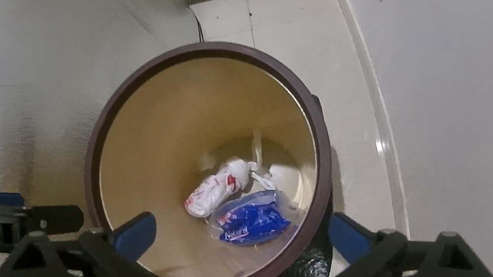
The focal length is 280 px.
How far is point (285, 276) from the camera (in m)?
0.46
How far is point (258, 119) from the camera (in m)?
0.40
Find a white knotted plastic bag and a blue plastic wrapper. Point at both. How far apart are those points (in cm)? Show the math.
White knotted plastic bag: at (218, 188), depth ~ 45.7 cm
Blue plastic wrapper: at (252, 220), depth ~ 44.3 cm
Difference in the image plane ~ 7.5 cm
Depth difference = 45.7 - 44.3 = 1.4 cm
Straight-line distance = sqrt(difference in the image plane**2 + depth difference**2) = sqrt(7.5**2 + 1.4**2) = 7.6 cm
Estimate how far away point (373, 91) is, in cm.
71.9
